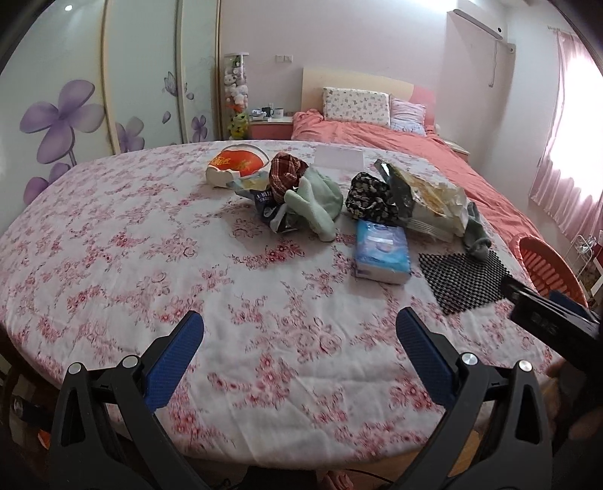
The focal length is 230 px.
Compute the depth of the point at 175,244 in camera coordinates.
234 mm or so.

So how far away from us is the orange-and-white bowl at pixel 235,166 in this picture?
327 mm or so.

Quick check: how far is the grey sock at pixel 476,234 from the pale green glove at pixel 316,204?
Close to 222 mm.

Roughly how far is the orange-and-white bowl at pixel 235,166 from the plaid cloth at pixel 286,175 in the actual scene?
They're about 121 mm apart.

I want to know how far the white box at pixel 339,158 is from the camera.
I'd estimate 278 mm.

Can you tell how far the blue tissue pack at pixel 380,253 is from the camera?
Close to 211 mm.

Along the viewing direction, how far away is the pale green glove at pixel 316,204?
Maybe 245 mm.

What's the depth to the point at 229,280?
Maybe 202 mm.

